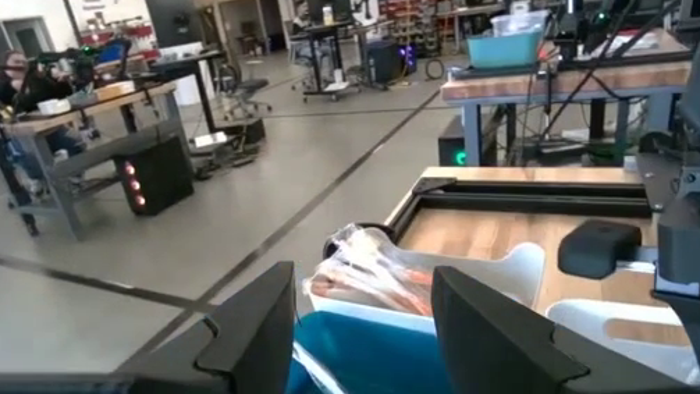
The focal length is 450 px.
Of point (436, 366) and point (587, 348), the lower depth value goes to point (587, 348).
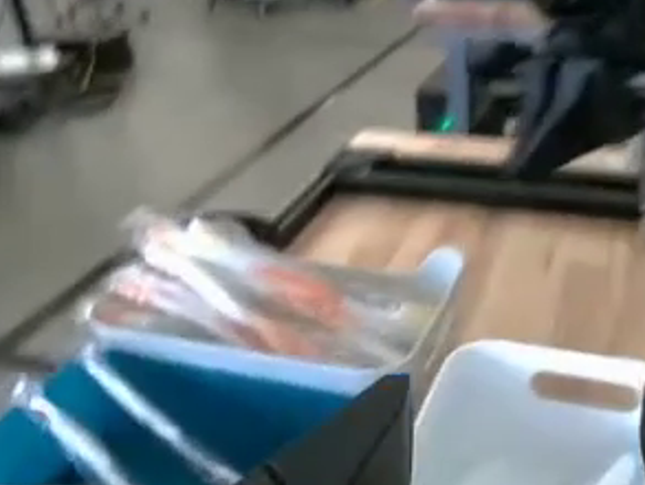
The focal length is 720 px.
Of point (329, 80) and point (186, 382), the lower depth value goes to point (186, 382).
